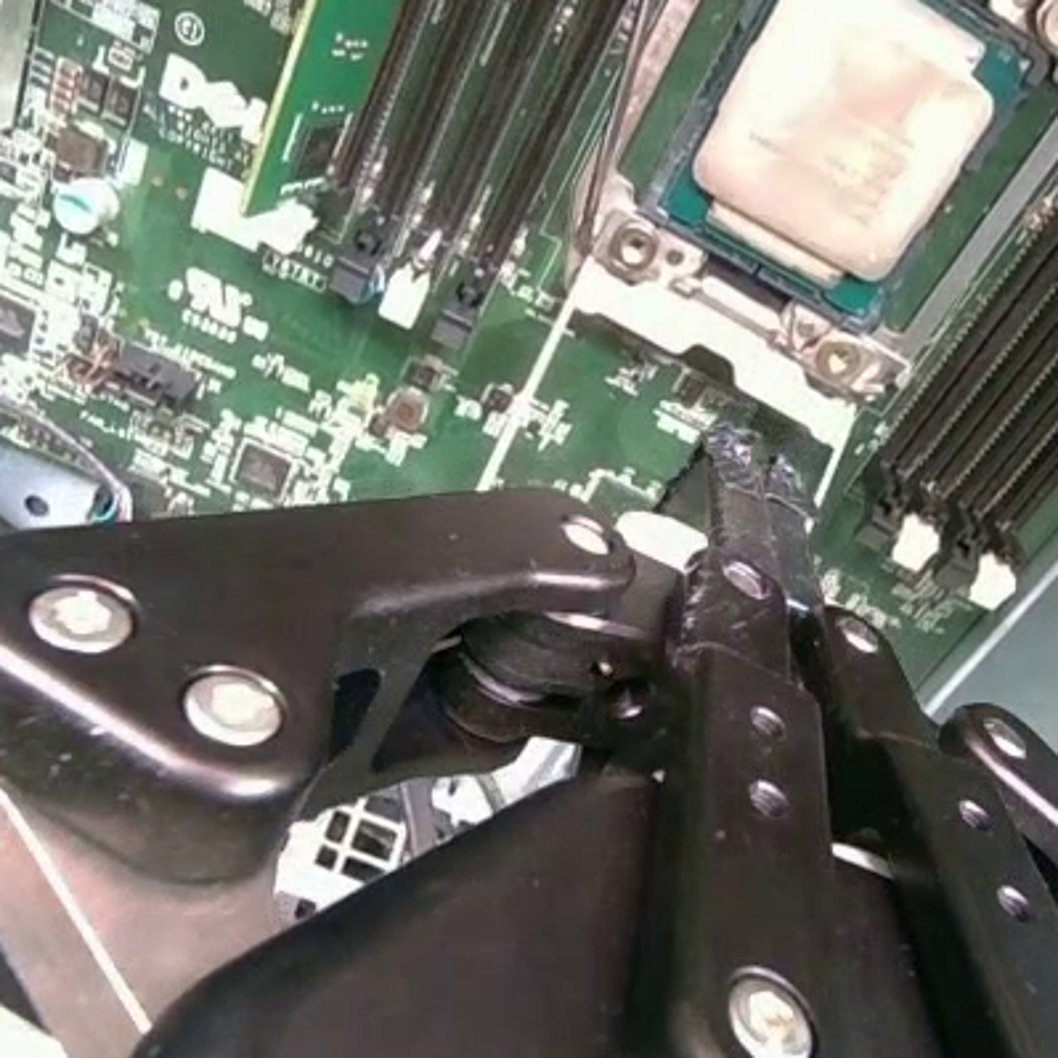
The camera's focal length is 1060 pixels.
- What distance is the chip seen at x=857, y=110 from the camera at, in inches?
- 7.2 inches
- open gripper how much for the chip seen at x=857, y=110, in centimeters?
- 4.3 centimeters
